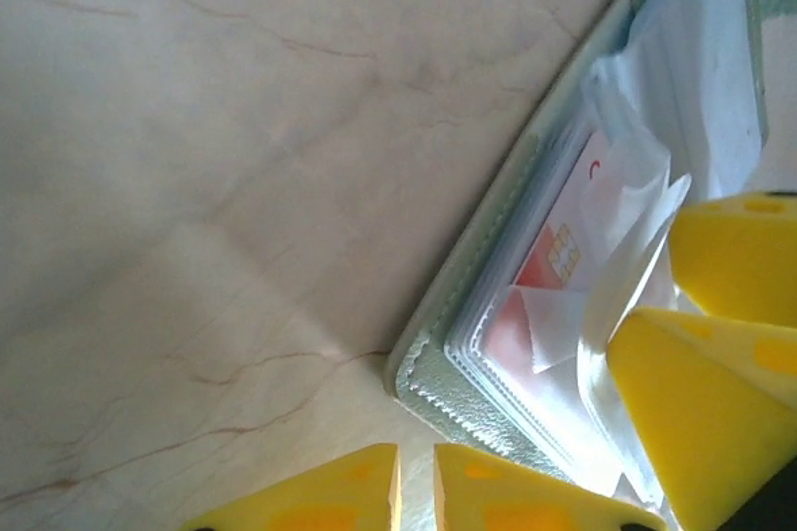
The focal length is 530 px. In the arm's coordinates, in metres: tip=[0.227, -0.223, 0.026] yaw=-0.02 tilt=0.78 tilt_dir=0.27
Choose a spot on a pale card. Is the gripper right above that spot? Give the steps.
Pale card: pixel (556, 255)
Spot straight below the gripper: (375, 444)
Error right in the image ~ 0.039 m
Error up in the image ~ 0.033 m
Image right, in the arm's axes = (cos(yaw), sin(yaw)) = (cos(-0.02), sin(-0.02)) = (1.000, -0.020)
Image up, in the arm's axes = (-sin(yaw), cos(yaw)) = (0.020, 1.000)
Move = error right * image right + error up * image up = 0.039 * (1.000, -0.020) + 0.033 * (0.020, 1.000) = (0.040, 0.032) m
New position = tip + move = (0.227, -0.223) + (0.040, 0.032) = (0.267, -0.191) m
Length of the move = sqrt(0.040**2 + 0.032**2) = 0.051 m
Lined up (within 0.02 m)? 0.051 >= 0.02, so no
